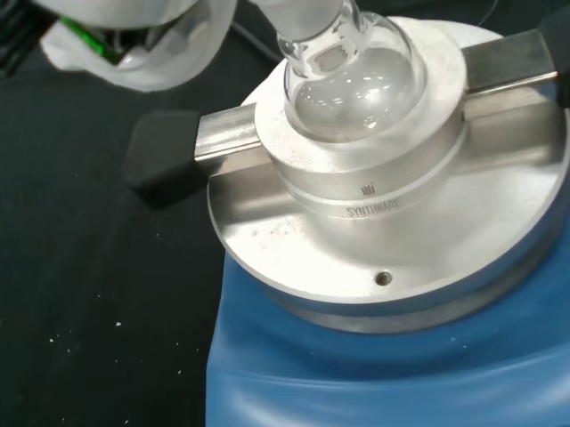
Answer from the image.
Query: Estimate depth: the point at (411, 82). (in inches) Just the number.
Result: 7.3
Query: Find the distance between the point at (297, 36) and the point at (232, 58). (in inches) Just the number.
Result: 11.6
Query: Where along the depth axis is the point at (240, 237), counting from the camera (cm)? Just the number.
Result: 21.7
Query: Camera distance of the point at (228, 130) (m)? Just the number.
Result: 0.221
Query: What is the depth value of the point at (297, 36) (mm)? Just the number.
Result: 169
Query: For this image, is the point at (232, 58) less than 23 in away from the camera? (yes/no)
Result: yes
